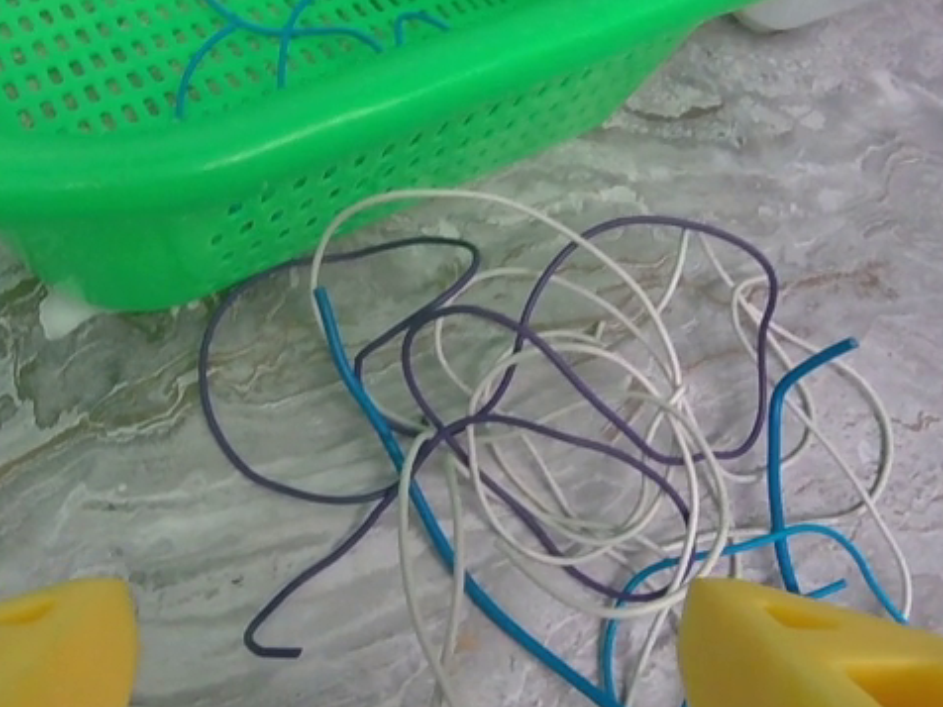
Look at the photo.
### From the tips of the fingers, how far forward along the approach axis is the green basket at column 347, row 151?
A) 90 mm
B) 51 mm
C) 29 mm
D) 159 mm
B)

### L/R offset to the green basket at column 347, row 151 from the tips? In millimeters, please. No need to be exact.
left 9 mm

